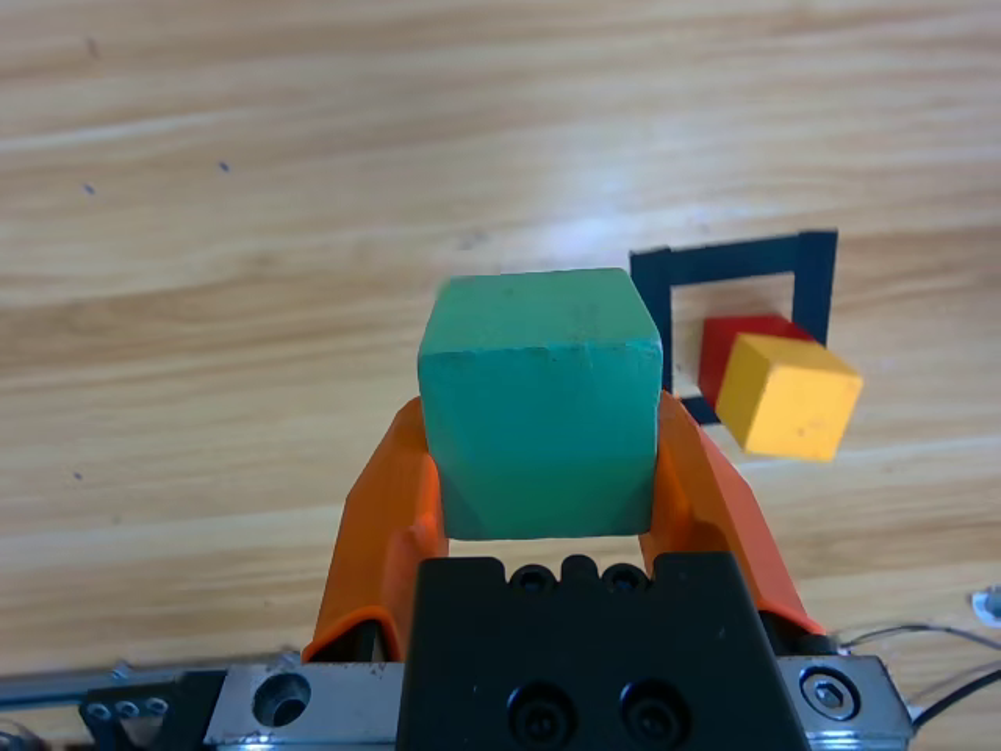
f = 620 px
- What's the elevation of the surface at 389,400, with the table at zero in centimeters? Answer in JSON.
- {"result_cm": 0.0}
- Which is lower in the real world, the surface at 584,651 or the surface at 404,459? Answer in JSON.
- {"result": "surface at 404,459"}
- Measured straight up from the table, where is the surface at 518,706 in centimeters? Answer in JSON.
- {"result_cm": 26.1}
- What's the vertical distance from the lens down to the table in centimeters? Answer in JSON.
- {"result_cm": 30.5}
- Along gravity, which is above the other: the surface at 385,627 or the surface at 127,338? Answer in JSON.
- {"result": "surface at 385,627"}
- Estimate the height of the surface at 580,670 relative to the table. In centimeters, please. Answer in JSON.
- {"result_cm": 25.8}
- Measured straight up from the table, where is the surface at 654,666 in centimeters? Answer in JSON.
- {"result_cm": 25.9}
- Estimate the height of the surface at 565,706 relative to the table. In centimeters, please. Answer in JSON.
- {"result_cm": 26.1}
